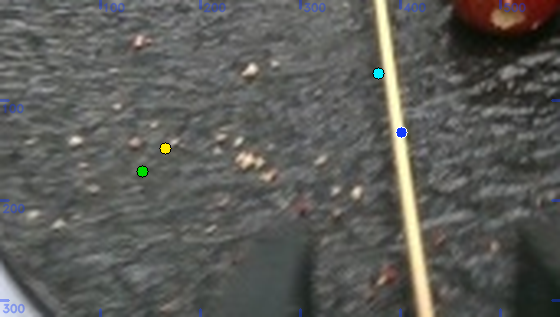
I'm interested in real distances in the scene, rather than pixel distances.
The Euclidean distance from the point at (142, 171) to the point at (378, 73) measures 63 millimeters.
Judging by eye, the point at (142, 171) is 158 millimeters from the camera.
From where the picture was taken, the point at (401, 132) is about 162 millimeters away.
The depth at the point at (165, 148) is 164 millimeters.
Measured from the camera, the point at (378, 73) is 180 millimeters away.
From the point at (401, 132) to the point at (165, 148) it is 53 millimeters.
